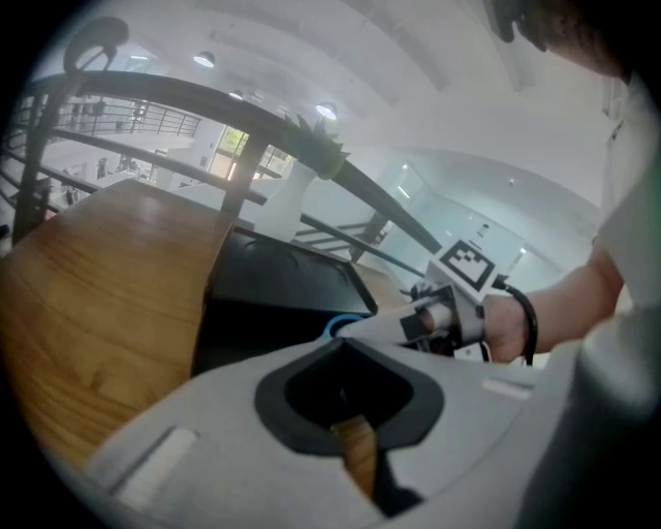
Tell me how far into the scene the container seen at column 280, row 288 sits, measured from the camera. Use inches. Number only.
7.3
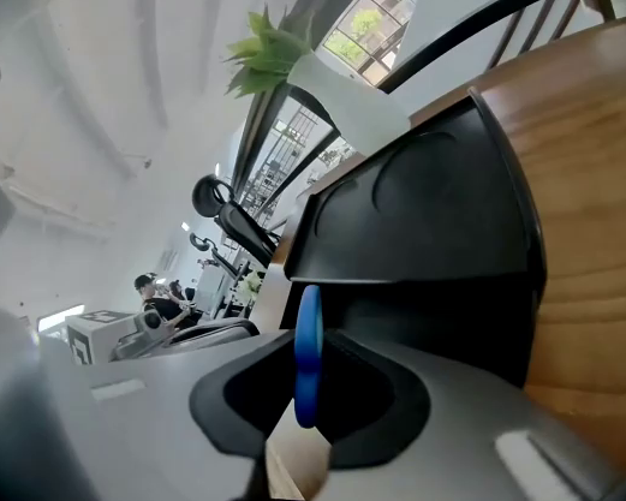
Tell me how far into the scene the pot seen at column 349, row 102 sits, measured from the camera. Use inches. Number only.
8.4
